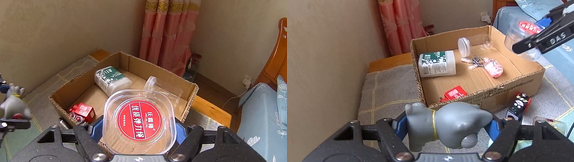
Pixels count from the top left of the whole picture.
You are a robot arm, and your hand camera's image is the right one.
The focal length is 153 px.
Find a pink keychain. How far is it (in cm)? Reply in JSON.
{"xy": [490, 65], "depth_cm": 34.6}
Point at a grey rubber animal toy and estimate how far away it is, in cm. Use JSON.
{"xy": [447, 126], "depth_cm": 11.0}
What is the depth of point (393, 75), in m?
0.40
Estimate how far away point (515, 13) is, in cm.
106.4
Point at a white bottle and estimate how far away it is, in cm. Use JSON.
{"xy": [436, 64], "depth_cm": 33.3}
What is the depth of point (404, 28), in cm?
68.7
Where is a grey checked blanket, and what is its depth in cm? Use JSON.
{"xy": [384, 93], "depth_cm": 34.9}
